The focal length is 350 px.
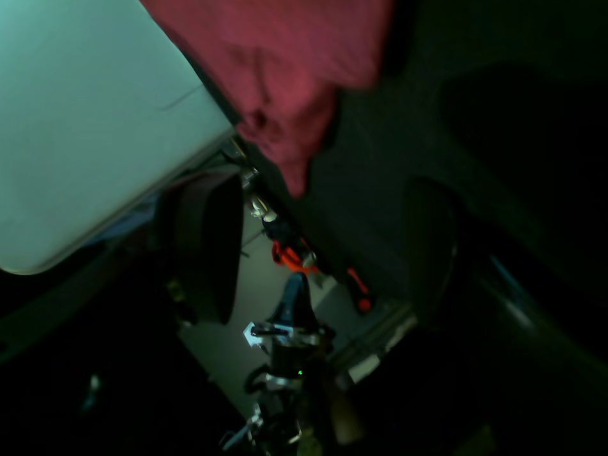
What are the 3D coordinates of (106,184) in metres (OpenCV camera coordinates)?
(-0.334, -0.074, 0.608)

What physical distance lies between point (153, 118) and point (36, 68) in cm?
22.3

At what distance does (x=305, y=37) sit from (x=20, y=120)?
690 mm

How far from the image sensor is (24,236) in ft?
1.94

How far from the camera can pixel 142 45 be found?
63.8 centimetres

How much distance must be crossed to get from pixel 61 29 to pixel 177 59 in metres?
0.21

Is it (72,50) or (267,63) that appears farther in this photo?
(72,50)

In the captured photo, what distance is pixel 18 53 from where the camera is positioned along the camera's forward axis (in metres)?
0.63

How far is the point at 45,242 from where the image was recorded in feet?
1.94

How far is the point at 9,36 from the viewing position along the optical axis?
2.089 ft

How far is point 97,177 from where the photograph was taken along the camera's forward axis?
60.9cm

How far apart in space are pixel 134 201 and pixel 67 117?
0.19 meters

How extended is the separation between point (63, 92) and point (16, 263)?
300mm

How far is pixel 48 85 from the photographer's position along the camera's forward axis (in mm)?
625

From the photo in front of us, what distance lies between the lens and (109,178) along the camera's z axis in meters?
0.61

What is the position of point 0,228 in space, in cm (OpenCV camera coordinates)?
(-49.5, 0.1, 59.0)

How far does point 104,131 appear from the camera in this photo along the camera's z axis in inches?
24.34

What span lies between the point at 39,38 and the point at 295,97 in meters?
0.70

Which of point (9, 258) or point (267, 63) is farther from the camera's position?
point (9, 258)

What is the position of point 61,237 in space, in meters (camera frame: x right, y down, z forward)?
(-0.398, 0.016, 0.594)
